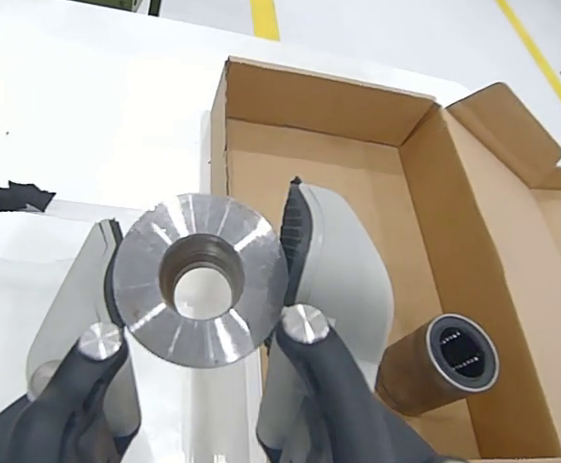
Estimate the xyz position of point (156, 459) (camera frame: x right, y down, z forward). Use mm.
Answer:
(-79, 144, 280)

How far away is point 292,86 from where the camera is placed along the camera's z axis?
426mm

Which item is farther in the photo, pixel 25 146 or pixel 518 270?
pixel 518 270

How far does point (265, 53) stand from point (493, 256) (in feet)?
1.07

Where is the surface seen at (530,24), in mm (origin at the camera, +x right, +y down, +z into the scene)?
(1301, -1081, 2496)

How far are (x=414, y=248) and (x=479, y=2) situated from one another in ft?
8.13

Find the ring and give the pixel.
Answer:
(244, 297)

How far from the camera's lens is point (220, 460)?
25.0cm

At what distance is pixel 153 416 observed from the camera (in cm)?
29.2

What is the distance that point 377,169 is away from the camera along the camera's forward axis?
1.570ft

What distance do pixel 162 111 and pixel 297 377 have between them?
392 mm

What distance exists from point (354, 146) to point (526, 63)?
2.13 meters

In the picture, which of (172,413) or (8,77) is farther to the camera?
(8,77)

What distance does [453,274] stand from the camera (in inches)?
16.16

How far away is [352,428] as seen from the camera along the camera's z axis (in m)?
0.07

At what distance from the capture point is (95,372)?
3.14 inches

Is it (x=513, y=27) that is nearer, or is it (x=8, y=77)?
(x=8, y=77)

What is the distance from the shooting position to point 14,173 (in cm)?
34.6
